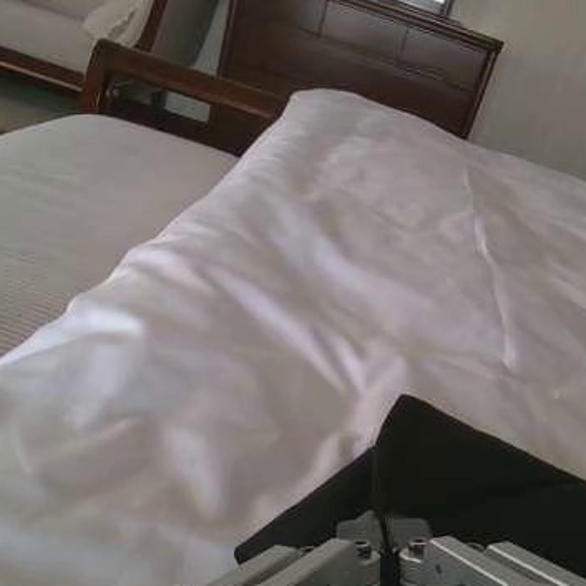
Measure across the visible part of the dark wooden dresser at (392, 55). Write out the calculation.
Real size ≈ 114.5 cm
Edge pixels: (230, 19), (489, 78)
Apparent size = √((489 − 230)² + (78 − 19)²) = 266 px
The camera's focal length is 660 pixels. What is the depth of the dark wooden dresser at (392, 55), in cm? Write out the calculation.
Distance from the camera = focal length × real size ÷ apparent size = 660 × 114.5 ÷ 266 = 284.1 cm
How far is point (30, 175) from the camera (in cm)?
101.0
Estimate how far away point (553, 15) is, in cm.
309.7
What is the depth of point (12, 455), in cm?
25.8
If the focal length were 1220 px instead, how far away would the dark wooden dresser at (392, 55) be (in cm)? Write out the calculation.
Distance from the camera = focal length × real size ÷ apparent size = 1220 × 114.5 ÷ 266 = 525.2 cm
